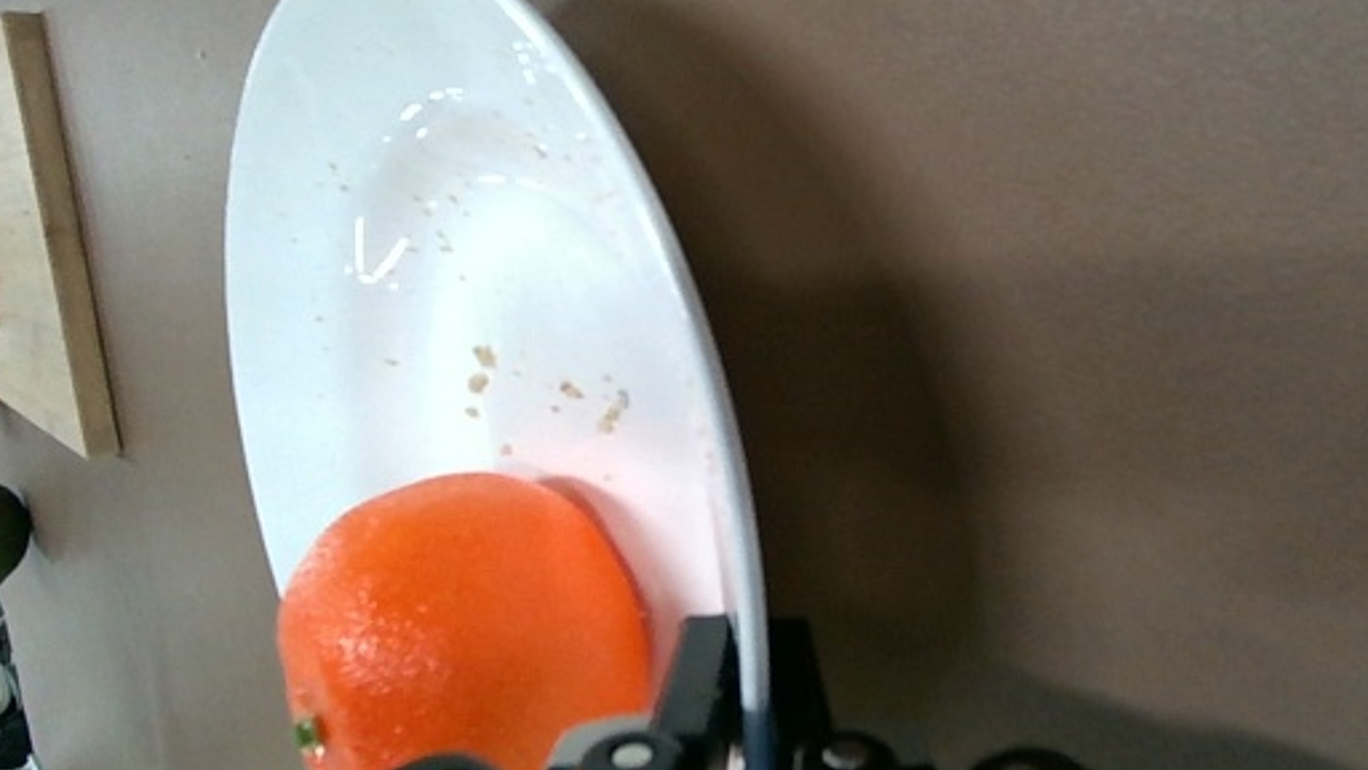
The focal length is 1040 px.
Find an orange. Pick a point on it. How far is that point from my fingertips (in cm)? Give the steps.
Where the fingertips would meet: at (758, 683), depth ~ 16.4 cm
Orange: at (460, 616), depth ~ 18.2 cm
Ahead = object depth - fingertip depth = 18.2 - 16.4 = 1.8 cm
Right of the fingertips ~ -5.4 cm
Down from the fingertips ~ -0.5 cm
Total distance = sqrt(ahead**2 + right**2 + down**2) = sqrt(1.8**2 + (-5.4)**2 + (-0.5)**2) = 5.7 cm
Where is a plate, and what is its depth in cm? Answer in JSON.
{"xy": [460, 295], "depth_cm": 23.9}
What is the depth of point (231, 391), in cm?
41.0
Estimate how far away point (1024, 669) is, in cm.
15.4
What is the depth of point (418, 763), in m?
0.11
